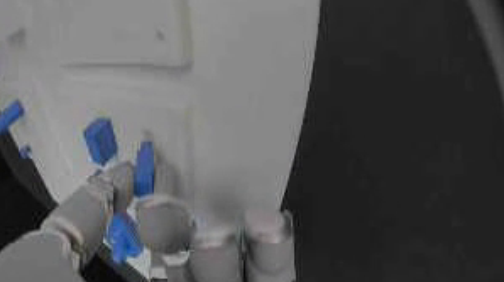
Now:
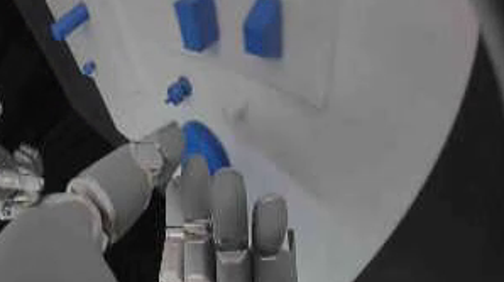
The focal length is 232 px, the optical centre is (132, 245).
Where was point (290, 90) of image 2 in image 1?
[174, 181]
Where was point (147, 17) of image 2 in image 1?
[70, 121]
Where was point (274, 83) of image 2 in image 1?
[163, 177]
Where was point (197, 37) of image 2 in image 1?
[101, 151]
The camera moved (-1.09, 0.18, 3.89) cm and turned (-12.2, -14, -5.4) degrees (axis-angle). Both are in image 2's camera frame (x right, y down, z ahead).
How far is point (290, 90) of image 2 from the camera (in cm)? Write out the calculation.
Match in image 1: (174, 181)
Lens distortion: too large to triangulate
Depth ≈ 8.8 cm
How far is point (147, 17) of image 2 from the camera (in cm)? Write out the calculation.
Match in image 1: (70, 121)
Lens distortion: too large to triangulate
Depth ≈ 13.9 cm
